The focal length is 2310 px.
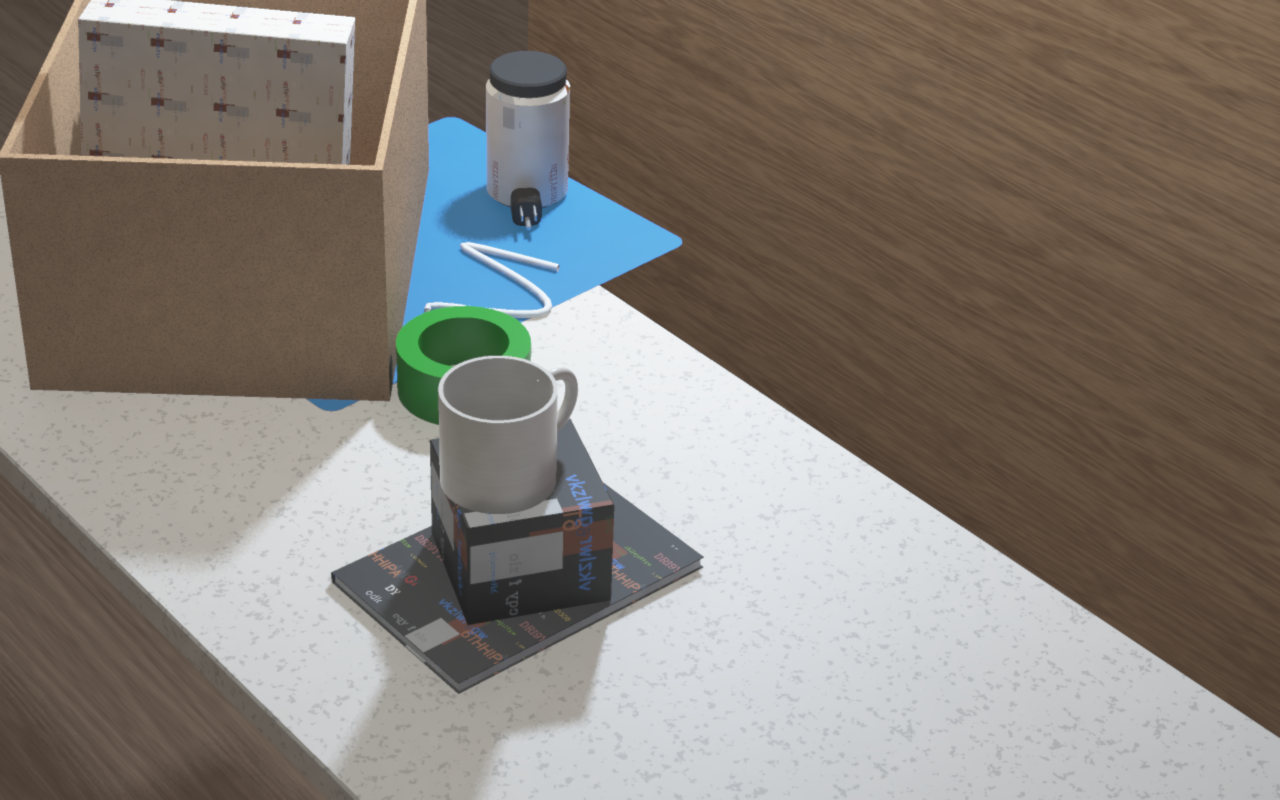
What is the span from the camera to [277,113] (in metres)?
1.90

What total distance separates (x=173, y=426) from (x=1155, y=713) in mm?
815

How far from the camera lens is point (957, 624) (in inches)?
67.70

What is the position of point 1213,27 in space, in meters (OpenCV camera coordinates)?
(0.469, -0.304, 1.888)

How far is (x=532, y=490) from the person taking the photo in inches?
64.81

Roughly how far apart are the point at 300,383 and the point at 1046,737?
27.17 inches

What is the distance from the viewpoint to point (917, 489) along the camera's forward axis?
2.39 m

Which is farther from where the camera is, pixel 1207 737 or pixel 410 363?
pixel 410 363

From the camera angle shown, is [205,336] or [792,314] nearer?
[205,336]

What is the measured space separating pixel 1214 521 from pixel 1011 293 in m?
0.29

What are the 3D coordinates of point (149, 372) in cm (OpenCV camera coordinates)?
(-40.7, -2.3, 191.8)

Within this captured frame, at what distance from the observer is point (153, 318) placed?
1.89 meters

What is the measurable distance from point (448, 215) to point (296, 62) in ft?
1.11

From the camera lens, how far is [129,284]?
1869 millimetres

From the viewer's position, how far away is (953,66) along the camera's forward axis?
2136 mm

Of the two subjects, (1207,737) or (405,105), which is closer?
(1207,737)

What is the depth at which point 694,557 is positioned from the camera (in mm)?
1758

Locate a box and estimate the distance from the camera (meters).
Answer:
(214, 82), 1.891 meters
